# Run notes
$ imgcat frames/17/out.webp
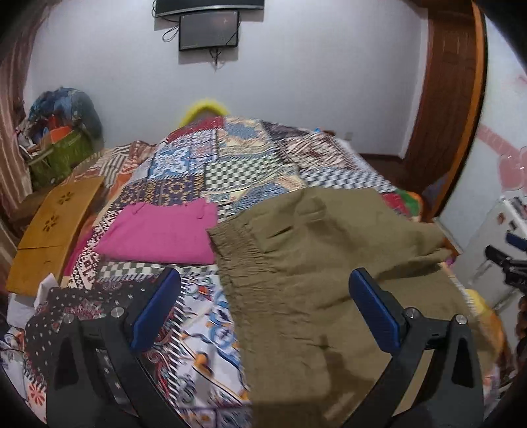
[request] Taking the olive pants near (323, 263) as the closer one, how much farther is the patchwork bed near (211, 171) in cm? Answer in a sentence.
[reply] Behind the olive pants near (323, 263), at a greater camera distance, sits the patchwork bed near (211, 171), by 27.8cm.
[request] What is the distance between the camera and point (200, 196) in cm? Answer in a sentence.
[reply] The picture puts point (200, 196) at a depth of 47.0cm.
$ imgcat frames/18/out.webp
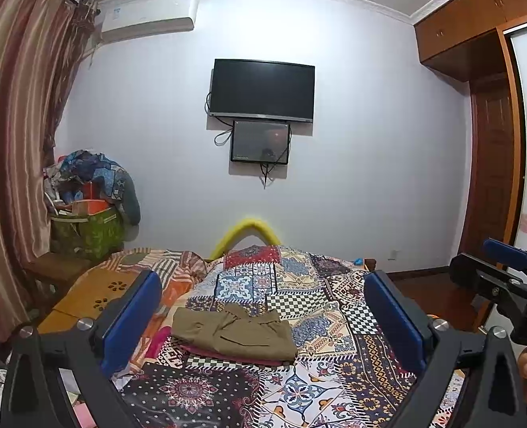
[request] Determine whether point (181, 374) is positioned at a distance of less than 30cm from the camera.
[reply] no
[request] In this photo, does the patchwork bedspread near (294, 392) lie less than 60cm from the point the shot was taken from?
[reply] yes
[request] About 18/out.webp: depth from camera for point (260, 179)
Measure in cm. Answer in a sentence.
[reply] The estimated depth of point (260, 179) from the camera is 174.7cm.
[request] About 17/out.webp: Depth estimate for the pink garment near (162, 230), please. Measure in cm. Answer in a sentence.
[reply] The pink garment near (162, 230) sits 34.3cm from the camera.
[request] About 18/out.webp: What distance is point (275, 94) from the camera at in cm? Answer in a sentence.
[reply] From where the picture was taken, point (275, 94) is about 156.1cm away.
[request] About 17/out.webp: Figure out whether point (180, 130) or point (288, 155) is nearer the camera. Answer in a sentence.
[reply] Comparing how far point (288, 155) and point (180, 130) are from the camera, the nearer is point (288, 155).
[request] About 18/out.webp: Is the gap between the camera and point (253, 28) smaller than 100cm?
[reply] no
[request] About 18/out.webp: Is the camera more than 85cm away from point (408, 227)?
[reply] yes
